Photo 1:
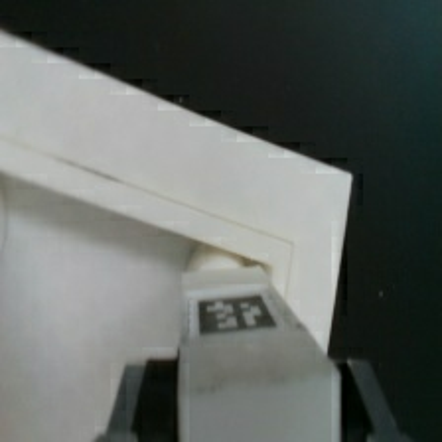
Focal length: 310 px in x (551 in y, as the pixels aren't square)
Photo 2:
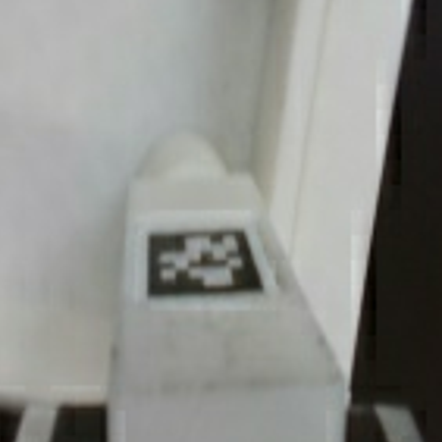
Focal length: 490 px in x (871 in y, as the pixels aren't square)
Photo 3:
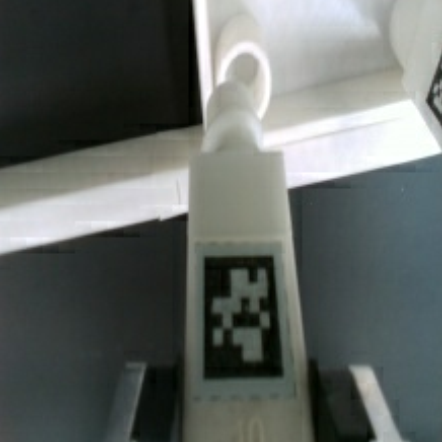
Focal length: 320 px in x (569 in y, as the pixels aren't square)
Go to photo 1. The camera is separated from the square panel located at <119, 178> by 12.2 centimeters.
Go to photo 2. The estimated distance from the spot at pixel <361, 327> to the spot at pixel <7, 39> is 12.4 centimeters.
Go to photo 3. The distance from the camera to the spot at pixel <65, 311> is 29.6 centimeters.
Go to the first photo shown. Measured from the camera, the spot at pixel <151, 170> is 12.2 centimeters away.
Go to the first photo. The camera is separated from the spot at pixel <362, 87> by 15.6 centimeters.
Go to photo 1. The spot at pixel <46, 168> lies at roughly 11.9 centimeters from the camera.
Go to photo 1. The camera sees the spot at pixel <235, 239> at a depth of 12.7 centimeters.
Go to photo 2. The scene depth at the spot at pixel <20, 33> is 13.6 centimeters.
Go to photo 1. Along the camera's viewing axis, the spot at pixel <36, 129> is 11.8 centimeters out.
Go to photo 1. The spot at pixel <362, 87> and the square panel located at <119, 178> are 11.8 centimeters apart.
